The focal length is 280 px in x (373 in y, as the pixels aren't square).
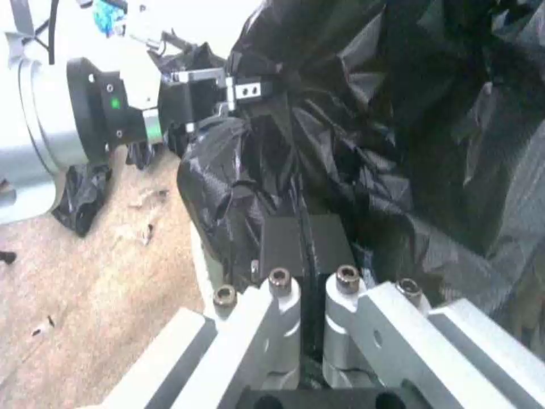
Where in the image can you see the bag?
[363, 141]

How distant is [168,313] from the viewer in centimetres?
65.3
